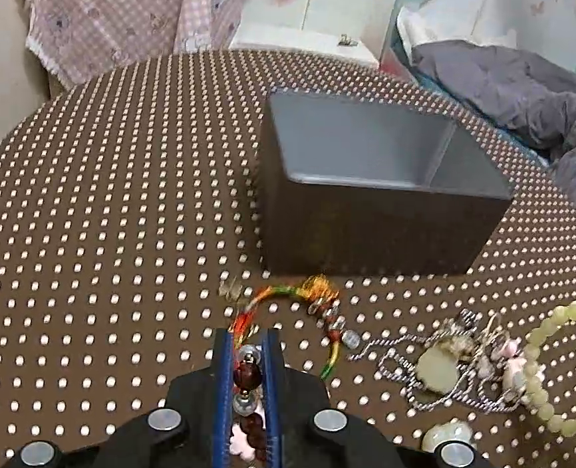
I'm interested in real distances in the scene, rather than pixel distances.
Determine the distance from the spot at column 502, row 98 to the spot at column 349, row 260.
124.2 cm
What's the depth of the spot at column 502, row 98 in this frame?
116.6 cm
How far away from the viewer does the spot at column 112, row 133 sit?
29.9 cm
